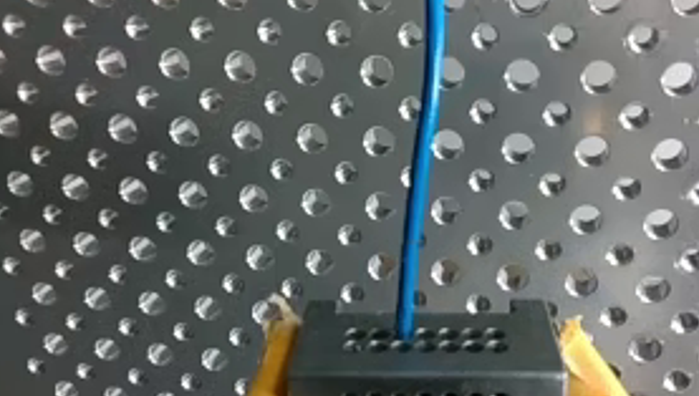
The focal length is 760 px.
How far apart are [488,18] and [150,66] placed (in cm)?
10.0

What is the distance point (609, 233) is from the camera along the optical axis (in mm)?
210

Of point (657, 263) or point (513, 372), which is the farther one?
point (657, 263)

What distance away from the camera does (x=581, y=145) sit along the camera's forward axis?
0.679 feet

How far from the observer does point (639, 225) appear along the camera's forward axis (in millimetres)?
207

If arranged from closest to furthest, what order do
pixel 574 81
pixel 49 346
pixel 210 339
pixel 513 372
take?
pixel 513 372 → pixel 574 81 → pixel 210 339 → pixel 49 346

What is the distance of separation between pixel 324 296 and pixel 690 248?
11.1cm

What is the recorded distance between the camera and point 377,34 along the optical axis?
0.210m

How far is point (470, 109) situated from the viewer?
209 millimetres

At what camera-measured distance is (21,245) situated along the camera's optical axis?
268 mm

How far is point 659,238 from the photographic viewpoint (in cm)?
20.7

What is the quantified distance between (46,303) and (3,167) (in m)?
0.050

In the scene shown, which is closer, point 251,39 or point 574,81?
point 574,81

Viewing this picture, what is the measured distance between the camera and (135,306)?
26.4 cm

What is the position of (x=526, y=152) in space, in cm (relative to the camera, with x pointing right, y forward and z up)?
(4.9, 21.1, 1.3)

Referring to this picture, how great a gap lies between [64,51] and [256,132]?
6.1 centimetres

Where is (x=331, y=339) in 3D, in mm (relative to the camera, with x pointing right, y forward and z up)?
(-3, 116, -22)

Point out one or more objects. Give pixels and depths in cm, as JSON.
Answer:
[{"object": "black block", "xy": [430, 387], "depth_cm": 10.6}]
